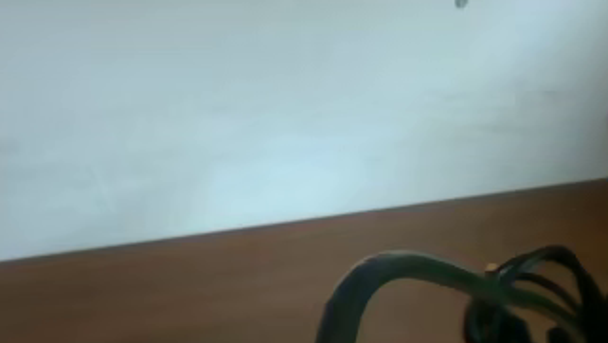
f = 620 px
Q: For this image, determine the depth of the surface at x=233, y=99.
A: ~0.732 metres
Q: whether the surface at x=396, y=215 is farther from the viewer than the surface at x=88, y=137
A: Yes
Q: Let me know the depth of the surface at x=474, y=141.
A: ~0.904 metres
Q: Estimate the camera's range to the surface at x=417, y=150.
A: ~0.879 metres
